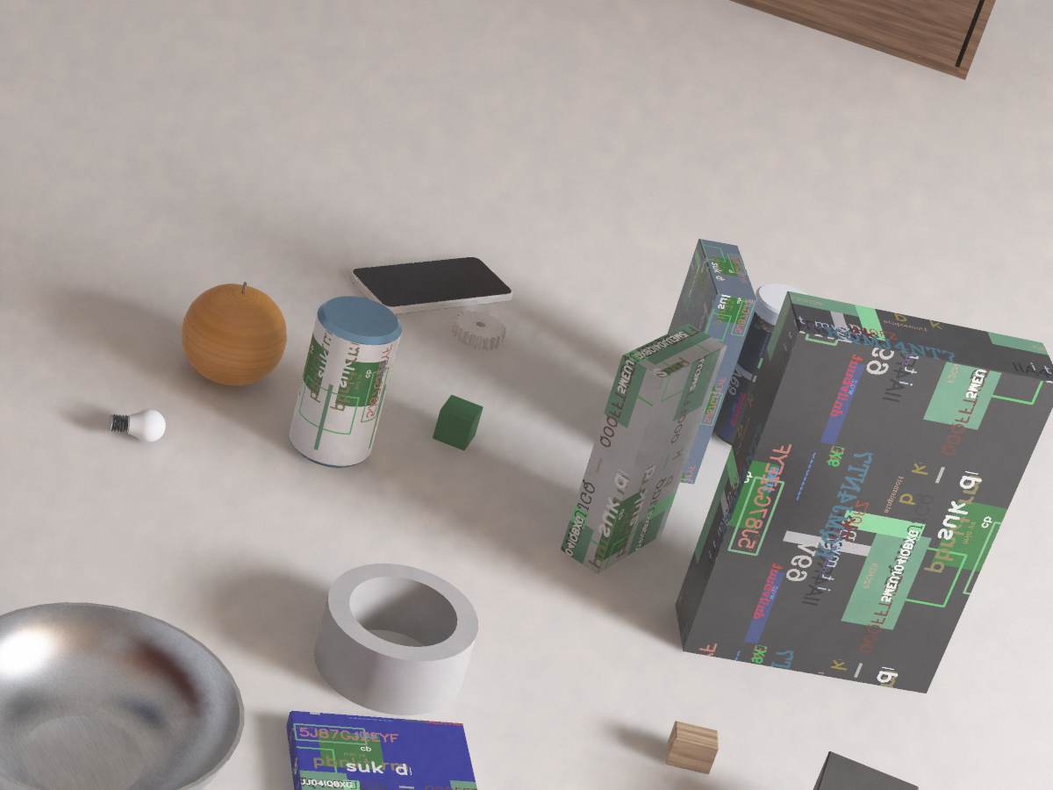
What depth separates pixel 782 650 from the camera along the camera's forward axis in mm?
1663

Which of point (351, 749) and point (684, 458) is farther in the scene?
point (684, 458)

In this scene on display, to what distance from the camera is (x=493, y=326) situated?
197.5 centimetres

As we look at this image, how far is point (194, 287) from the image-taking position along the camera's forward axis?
192.7 cm

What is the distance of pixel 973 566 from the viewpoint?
5.344ft

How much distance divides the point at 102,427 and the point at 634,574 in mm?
425

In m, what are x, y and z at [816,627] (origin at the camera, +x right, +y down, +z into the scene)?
(0.214, 0.171, 1.652)

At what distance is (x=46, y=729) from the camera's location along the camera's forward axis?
4.640 feet

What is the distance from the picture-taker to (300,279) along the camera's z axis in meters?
1.985

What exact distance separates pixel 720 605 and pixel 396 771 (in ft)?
1.010

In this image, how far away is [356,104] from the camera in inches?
91.36

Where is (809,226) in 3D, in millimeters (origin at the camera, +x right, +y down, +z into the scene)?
(297, -176, 2346)

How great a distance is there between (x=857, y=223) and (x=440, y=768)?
3.591 feet

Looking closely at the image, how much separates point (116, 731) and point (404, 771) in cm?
18.6

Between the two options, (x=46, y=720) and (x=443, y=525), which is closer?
(x=46, y=720)

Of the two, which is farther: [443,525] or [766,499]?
[443,525]

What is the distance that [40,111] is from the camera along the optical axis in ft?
6.991
